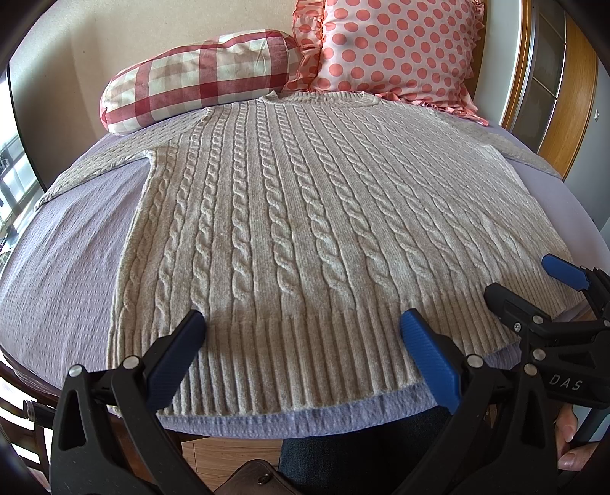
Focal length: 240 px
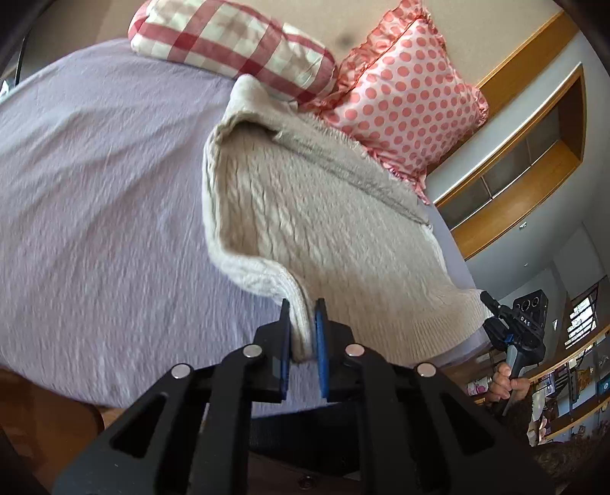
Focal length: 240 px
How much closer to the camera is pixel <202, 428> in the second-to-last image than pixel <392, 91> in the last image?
347 mm
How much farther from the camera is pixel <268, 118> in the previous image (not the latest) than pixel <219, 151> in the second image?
108 mm
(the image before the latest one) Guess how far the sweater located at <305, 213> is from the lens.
162 mm
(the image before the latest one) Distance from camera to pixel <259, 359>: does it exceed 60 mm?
yep
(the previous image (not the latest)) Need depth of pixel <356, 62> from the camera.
344 mm
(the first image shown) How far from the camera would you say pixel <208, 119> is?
298 mm
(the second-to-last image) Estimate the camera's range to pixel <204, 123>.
290 mm
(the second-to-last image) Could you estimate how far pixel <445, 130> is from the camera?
307 mm
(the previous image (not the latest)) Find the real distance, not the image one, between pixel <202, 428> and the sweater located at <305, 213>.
146 mm
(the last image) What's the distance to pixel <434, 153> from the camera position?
608 mm
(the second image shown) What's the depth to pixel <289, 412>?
113 mm
